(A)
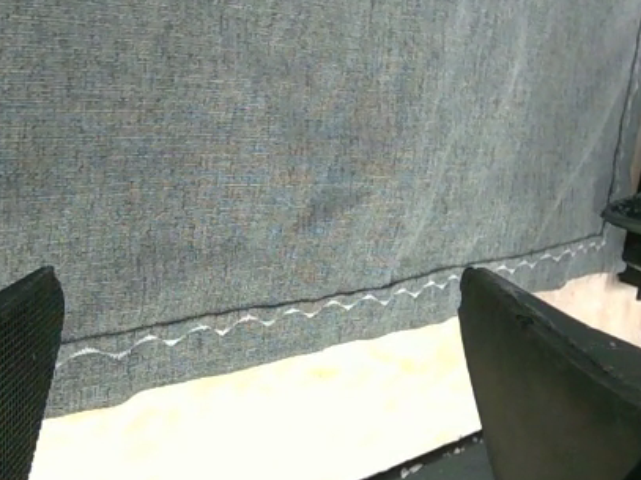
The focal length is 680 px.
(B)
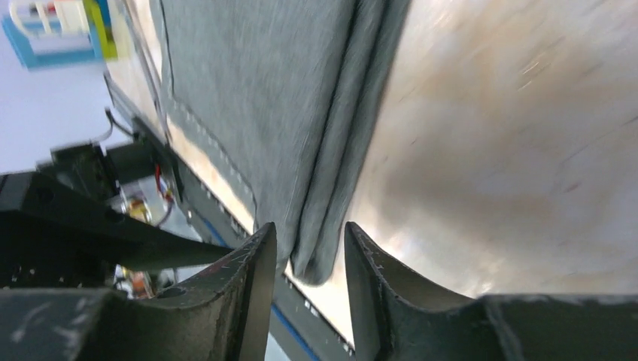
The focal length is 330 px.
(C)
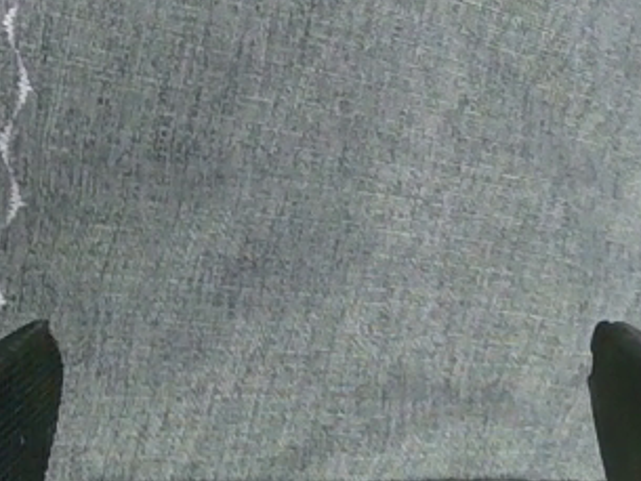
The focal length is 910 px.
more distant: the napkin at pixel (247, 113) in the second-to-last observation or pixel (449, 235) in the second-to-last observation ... the napkin at pixel (247, 113) in the second-to-last observation
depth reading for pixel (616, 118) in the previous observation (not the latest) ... 0.08 m
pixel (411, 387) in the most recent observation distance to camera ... 0.24 m
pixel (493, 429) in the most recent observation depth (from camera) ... 0.26 m
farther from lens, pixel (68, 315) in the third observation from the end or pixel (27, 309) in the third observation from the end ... pixel (68, 315) in the third observation from the end
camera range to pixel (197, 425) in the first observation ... 0.27 m
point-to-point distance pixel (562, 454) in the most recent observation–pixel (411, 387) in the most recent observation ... 0.07 m
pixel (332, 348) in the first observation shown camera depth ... 0.31 m
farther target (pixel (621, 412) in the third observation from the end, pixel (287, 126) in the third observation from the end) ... pixel (287, 126) in the third observation from the end
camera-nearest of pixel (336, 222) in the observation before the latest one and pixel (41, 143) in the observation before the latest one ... pixel (336, 222) in the observation before the latest one
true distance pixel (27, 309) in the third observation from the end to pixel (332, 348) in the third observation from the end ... 0.20 m
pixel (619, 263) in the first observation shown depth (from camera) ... 0.50 m
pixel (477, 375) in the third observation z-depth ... 0.26 m
